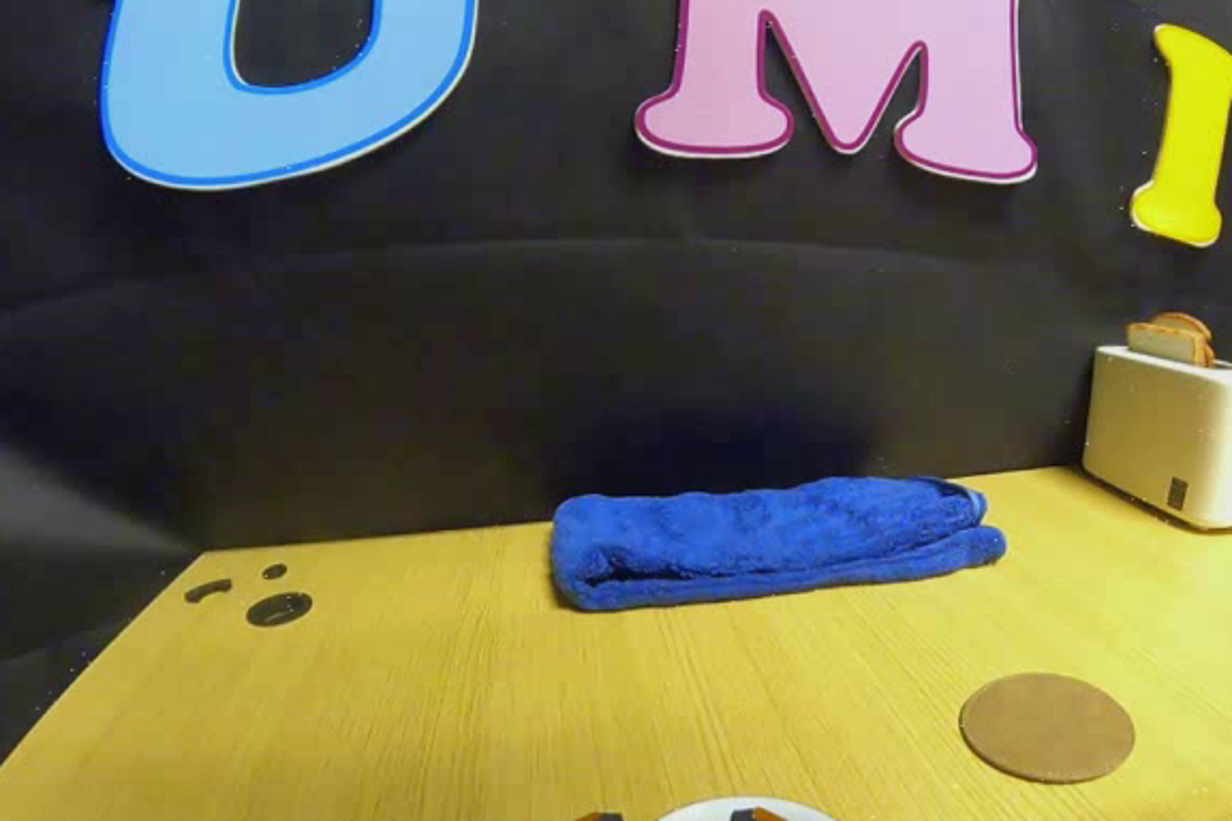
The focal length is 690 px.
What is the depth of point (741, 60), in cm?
40.8
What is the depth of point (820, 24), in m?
0.395
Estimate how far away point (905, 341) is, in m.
0.577
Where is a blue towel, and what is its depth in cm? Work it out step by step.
Location: (674, 550)
Endpoints: (550, 557), (981, 525)
Size in the image = √((981 - 550)² + (557 - 525)²) = 432 px
True size ≈ 34.1 cm
Distance from the camera = focal length × true size / size in the image = 690 × 34.1 / 432 = 54.5 cm
